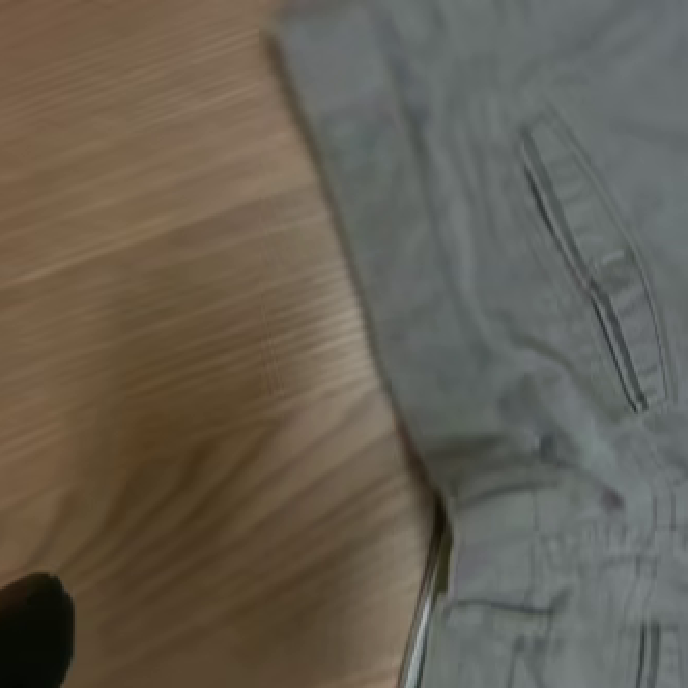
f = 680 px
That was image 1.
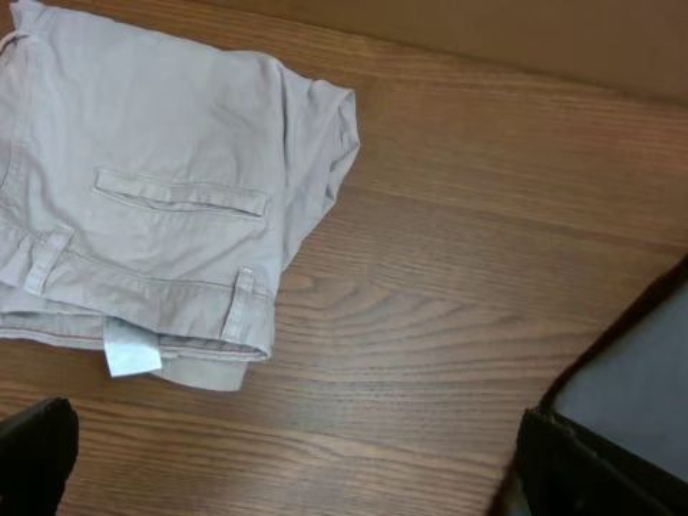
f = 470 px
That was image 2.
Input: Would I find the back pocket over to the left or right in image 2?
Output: left
